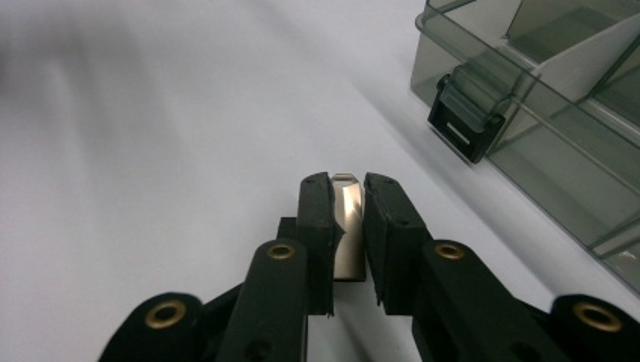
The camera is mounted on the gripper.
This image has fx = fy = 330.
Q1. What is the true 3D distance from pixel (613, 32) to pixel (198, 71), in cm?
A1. roughly 16.9cm

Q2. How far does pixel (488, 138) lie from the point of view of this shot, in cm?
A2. roughly 11.3cm

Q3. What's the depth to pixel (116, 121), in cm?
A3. roughly 15.0cm

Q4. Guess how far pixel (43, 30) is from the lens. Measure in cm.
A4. roughly 19.3cm

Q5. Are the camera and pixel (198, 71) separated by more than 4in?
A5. yes

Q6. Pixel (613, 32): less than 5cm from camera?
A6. no

